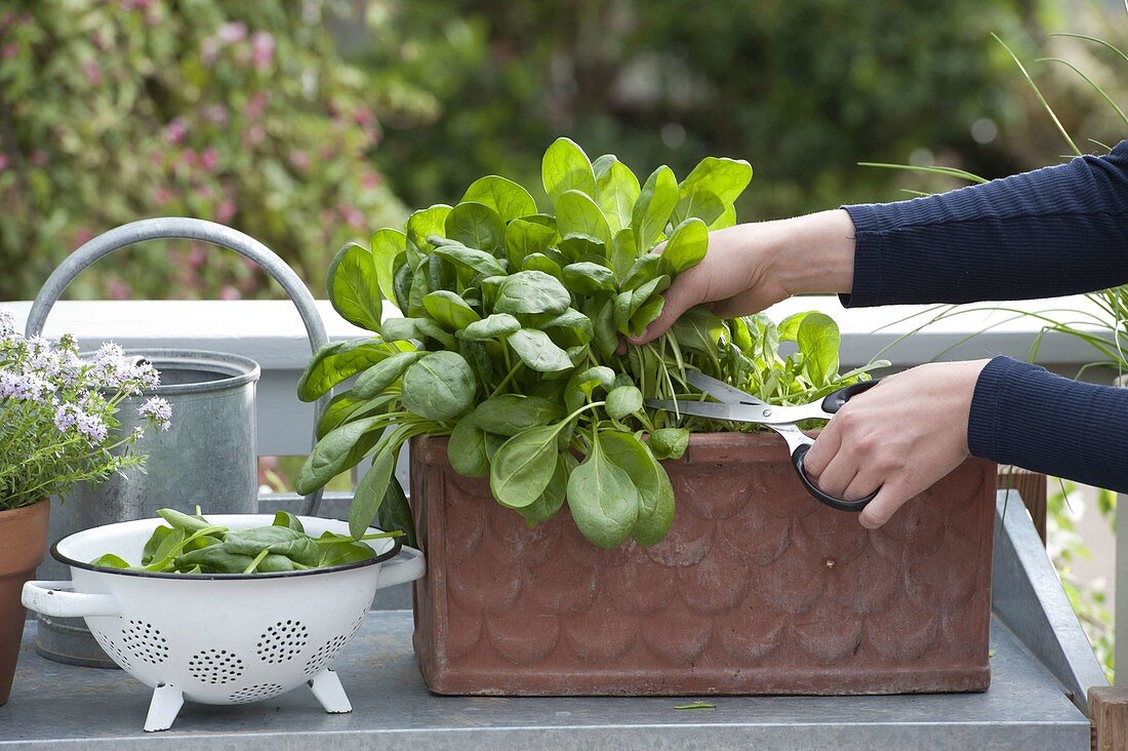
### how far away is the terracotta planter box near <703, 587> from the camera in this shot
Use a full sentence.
Seen from the camera, the terracotta planter box near <703, 587> lies at a depth of 1.43 m.

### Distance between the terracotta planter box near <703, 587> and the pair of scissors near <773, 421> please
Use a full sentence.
As the crow flies, the terracotta planter box near <703, 587> to the pair of scissors near <773, 421> is 0.14 m.

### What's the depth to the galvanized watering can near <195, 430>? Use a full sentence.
The camera sees the galvanized watering can near <195, 430> at a depth of 1.51 m.

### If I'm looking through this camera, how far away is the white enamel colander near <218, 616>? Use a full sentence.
The camera sees the white enamel colander near <218, 616> at a depth of 1.34 m.

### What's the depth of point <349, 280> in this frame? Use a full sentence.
Looking through the camera, point <349, 280> is about 1.46 m away.

